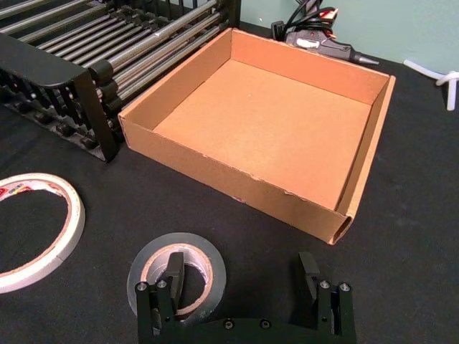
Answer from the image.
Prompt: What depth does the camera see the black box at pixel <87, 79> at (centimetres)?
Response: 19.5 cm, roughly.

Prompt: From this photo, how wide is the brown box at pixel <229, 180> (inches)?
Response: I'd put it at 8.0 in.

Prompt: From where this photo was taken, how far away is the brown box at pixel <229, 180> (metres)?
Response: I'd say 0.220 m.

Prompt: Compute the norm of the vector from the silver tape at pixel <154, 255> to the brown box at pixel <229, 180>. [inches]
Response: My estimate is 3.1 in.

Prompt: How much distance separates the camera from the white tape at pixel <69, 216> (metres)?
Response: Close to 0.205 m.

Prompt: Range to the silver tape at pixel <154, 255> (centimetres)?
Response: It's roughly 18.9 cm from the lens.

